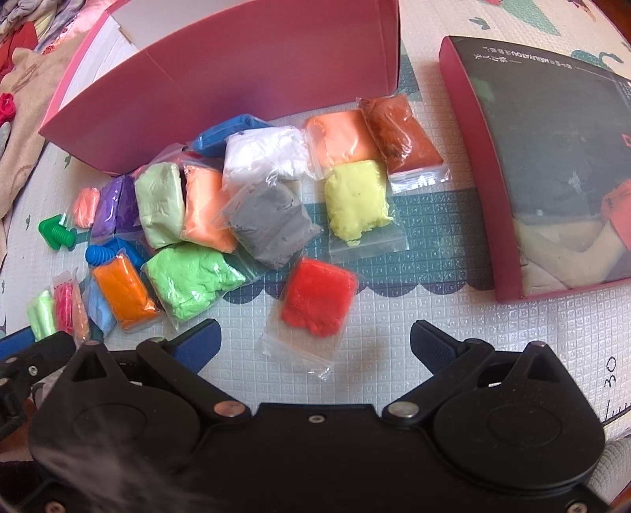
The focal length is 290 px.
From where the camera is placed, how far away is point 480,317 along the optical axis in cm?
16.2

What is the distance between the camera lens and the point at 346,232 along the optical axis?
179mm

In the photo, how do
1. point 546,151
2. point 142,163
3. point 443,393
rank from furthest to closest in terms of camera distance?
point 142,163, point 546,151, point 443,393

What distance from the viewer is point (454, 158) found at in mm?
184

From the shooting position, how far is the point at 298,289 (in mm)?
175

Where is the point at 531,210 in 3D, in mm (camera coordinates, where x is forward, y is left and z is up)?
(136, -125, 26)

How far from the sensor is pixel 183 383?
6.4 centimetres

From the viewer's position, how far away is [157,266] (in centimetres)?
18.1

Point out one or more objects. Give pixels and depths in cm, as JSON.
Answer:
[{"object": "yellow bag", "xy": [355, 199], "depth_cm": 17.8}, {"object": "box lid", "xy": [552, 158], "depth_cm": 13.8}, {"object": "red clay bag", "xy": [318, 296], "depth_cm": 17.2}, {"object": "grey bag", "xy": [270, 219], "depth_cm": 16.6}]

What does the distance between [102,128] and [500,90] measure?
0.299m

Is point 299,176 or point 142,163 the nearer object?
point 299,176

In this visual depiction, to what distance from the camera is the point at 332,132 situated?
19.0 cm

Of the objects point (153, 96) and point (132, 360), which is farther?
point (153, 96)

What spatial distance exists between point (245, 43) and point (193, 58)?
0.111 feet

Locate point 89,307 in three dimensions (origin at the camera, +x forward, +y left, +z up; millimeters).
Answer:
(209, 210, -50)

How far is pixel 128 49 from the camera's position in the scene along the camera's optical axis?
250mm

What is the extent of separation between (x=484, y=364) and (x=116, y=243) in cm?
25.4

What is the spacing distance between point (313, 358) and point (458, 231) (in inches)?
4.86
